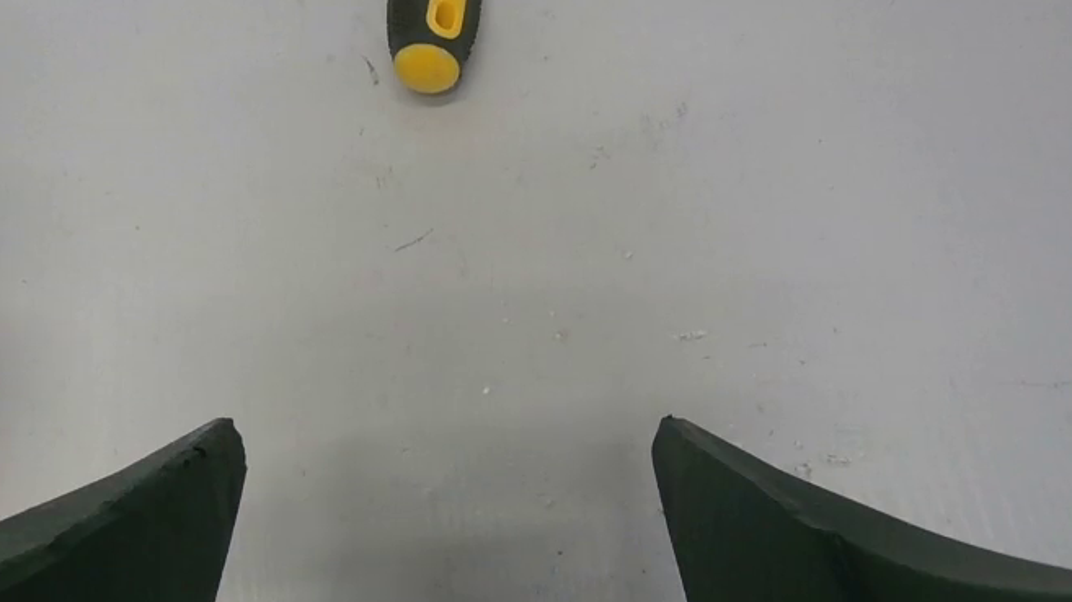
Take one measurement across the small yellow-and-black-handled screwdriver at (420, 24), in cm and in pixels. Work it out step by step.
Actual size ≈ 2.8 cm
Edge pixels: (387, 24), (477, 24)
Size in the image = 477 - 387 = 90 px
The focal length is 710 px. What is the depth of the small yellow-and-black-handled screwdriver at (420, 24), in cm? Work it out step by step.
Depth = focal length * actual size / size in the image = 710 * 2.8 / 90 = 22.1 cm
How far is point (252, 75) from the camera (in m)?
0.255
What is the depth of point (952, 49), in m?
0.220
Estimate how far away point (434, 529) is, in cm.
19.8
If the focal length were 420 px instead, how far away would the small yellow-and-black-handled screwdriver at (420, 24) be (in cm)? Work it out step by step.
Depth = focal length * actual size / size in the image = 420 * 2.8 / 90 = 13.1 cm
